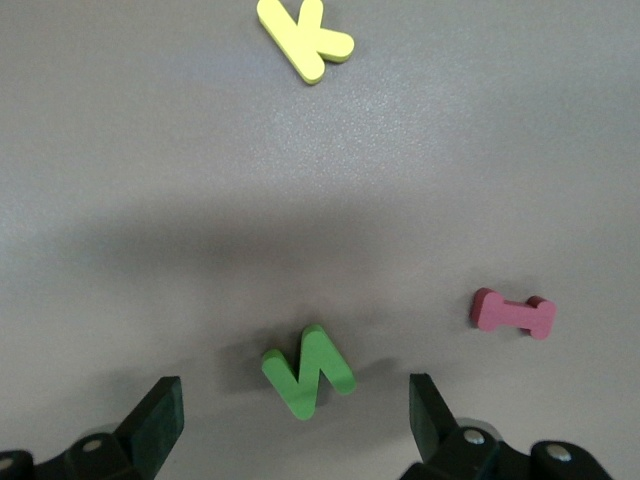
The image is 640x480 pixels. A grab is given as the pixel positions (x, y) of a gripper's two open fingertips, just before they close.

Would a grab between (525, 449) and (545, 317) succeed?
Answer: No

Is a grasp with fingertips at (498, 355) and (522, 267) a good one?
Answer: Yes

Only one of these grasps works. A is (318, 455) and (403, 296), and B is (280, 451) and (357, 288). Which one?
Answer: B

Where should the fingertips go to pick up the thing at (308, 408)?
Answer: [[257, 401], [362, 336]]

